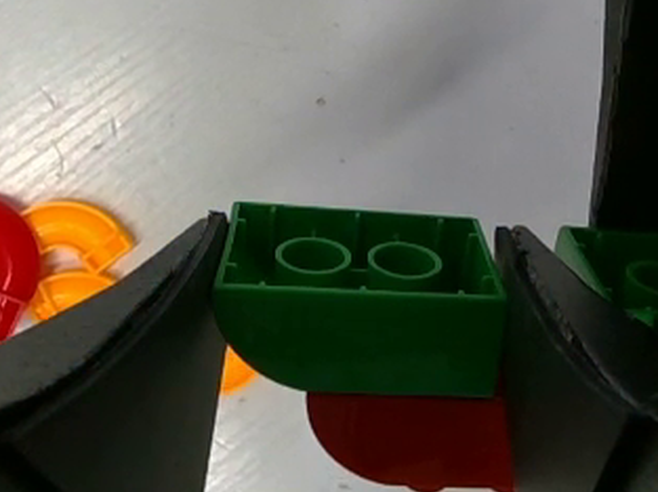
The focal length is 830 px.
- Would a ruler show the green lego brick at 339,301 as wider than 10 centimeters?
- nope
